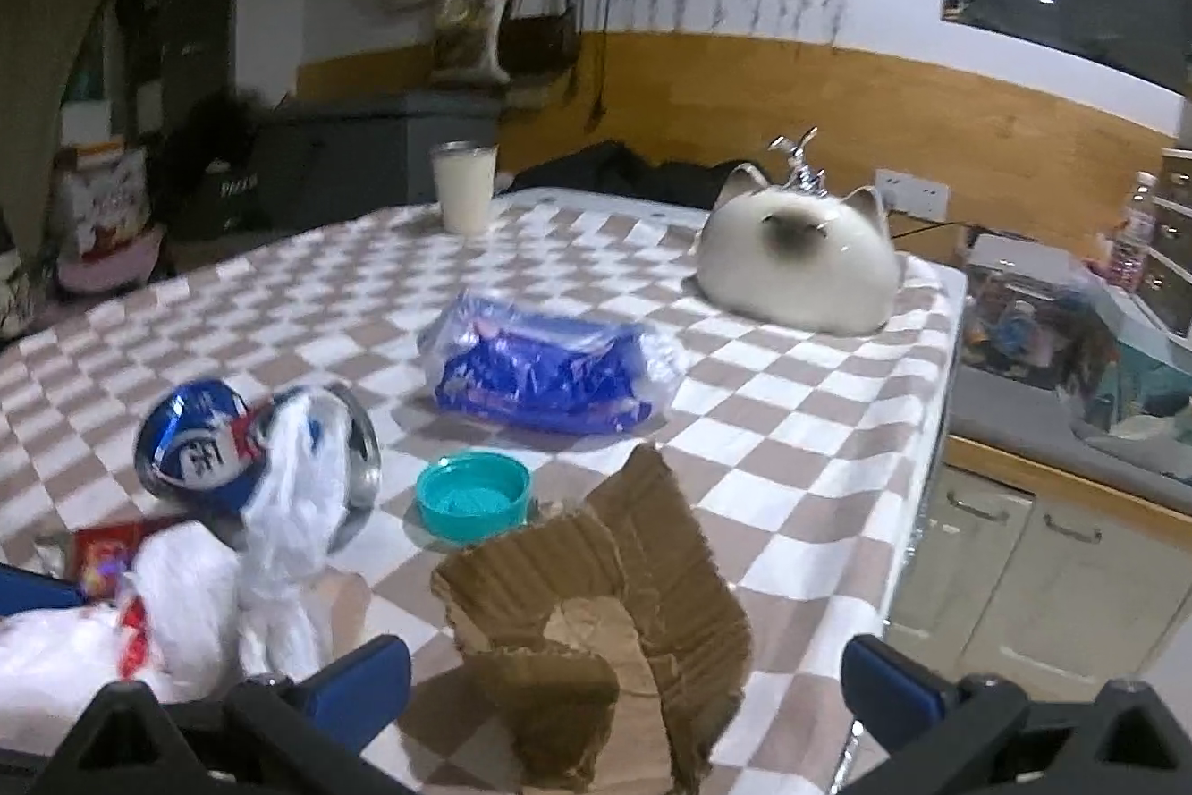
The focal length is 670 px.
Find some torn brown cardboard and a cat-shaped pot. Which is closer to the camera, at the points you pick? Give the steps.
Torn brown cardboard: pixel (554, 661), depth ≈ 16.7 cm
Cat-shaped pot: pixel (788, 257), depth ≈ 49.8 cm
Depths: 16.7 < 49.8
Closer: torn brown cardboard
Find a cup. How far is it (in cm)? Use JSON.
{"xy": [465, 168], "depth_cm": 68.6}
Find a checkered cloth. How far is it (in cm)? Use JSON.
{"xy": [788, 435], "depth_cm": 36.6}
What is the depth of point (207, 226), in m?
1.653
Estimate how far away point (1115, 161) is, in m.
1.026
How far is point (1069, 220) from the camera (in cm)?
113.5
